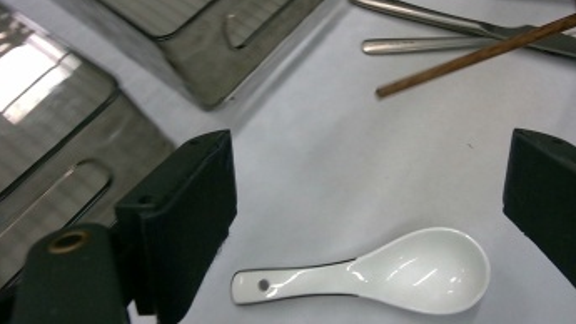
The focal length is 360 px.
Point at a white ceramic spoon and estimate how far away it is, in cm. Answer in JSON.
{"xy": [424, 274], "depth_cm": 19.5}
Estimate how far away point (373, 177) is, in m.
0.226
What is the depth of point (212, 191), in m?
0.085
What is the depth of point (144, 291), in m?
0.067
